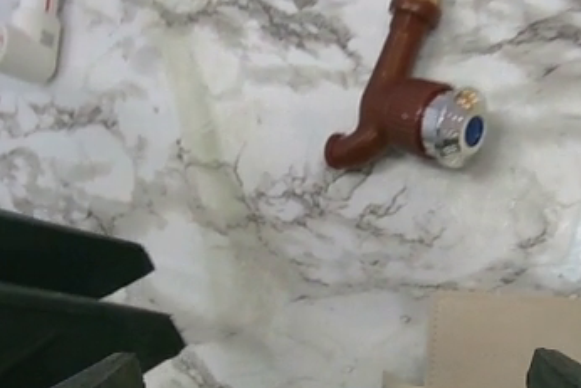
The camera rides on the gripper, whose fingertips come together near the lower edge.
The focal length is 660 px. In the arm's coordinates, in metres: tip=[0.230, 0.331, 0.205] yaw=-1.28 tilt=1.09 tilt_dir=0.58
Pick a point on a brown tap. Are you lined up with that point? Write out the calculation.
Brown tap: at (425, 118)
Going straight down, the gripper lands at: (515, 371)
Error right in the image ≈ -0.037 m
Error up in the image ≈ 0.120 m
Image right, in the arm's axes = (cos(yaw), sin(yaw)) = (cos(-1.28), sin(-1.28)) = (0.287, -0.958)
Image up, in the arm's axes = (-sin(yaw), cos(yaw)) = (0.958, 0.287)
Move = error right × image right + error up × image up = -0.037 × (0.287, -0.958) + 0.120 × (0.958, 0.287) = (0.104, 0.070) m
Target = tip + move = (0.230, 0.331) + (0.104, 0.070) = (0.334, 0.401) m
Distance to move = √(0.104² + 0.070²) = 0.125 m
Lined up (within 0.02 m)? 0.125 ≥ 0.02, so no
